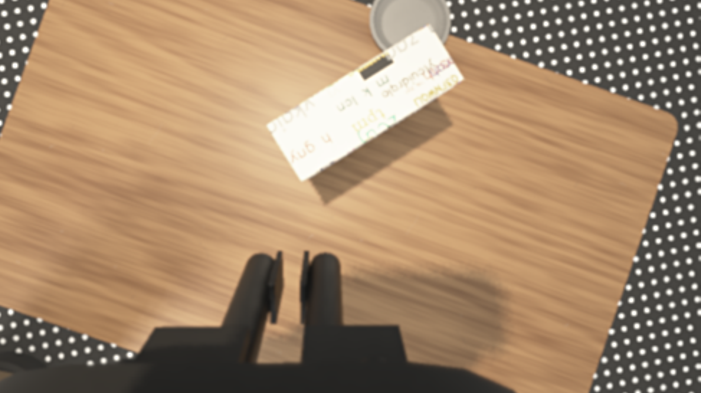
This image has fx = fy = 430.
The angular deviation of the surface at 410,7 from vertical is 90°.
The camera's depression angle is 85°.
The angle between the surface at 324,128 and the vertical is 90°.
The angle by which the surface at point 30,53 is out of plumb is 83°.
